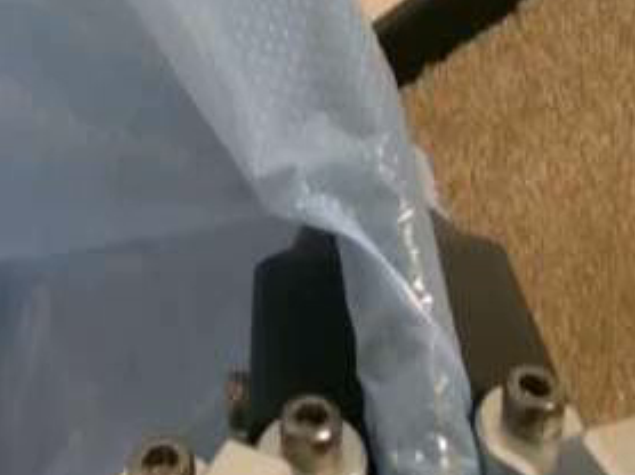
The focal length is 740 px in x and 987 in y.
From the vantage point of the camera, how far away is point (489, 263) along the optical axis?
0.382ft

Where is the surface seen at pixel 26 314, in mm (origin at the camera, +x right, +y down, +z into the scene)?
(-70, 14, 176)

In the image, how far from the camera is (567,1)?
1.623 feet

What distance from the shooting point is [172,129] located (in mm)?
131

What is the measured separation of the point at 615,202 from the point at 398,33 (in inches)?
6.36

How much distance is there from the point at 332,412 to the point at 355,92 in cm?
3.2

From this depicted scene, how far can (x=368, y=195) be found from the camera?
99 millimetres

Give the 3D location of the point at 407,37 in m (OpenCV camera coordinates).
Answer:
(0.061, -0.102, 0.505)

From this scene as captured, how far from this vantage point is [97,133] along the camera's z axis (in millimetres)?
133

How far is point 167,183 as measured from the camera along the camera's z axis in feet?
0.451

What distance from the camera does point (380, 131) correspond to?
0.325 ft

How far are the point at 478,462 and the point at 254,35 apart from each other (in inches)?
1.96

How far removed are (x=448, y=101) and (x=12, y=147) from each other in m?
0.406

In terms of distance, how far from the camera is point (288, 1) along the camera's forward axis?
97 mm

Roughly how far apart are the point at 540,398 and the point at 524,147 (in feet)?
1.306

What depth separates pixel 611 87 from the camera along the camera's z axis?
459 millimetres

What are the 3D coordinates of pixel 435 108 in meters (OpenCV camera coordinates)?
(0.081, -0.067, 0.513)
